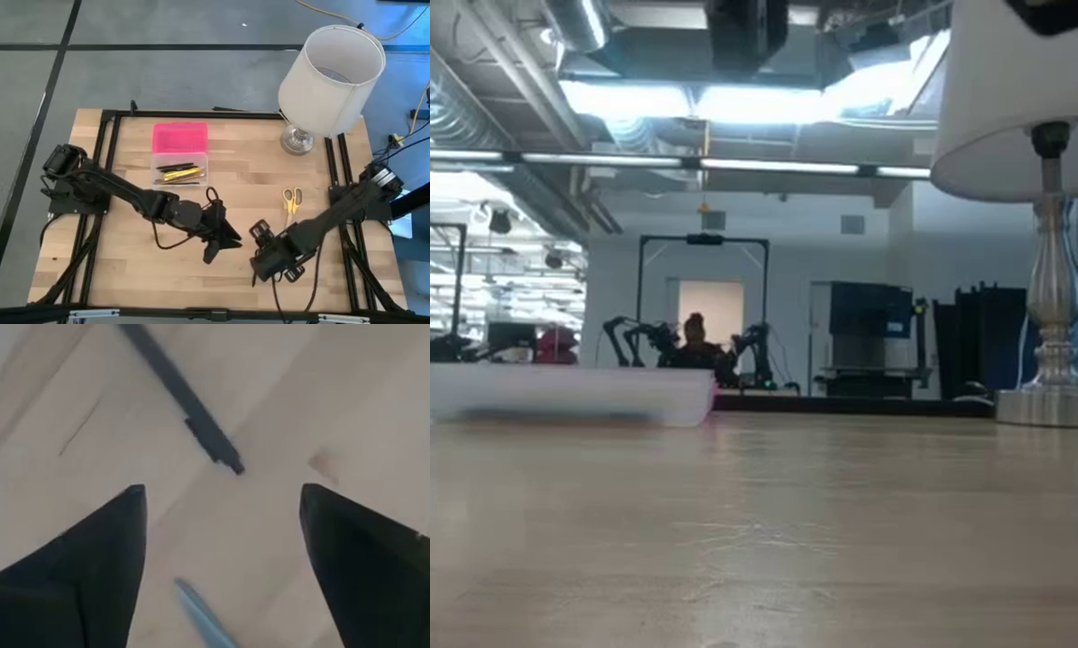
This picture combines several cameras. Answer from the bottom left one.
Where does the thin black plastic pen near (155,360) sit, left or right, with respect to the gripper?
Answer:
left
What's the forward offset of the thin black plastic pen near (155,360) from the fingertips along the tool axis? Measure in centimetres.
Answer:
11.3
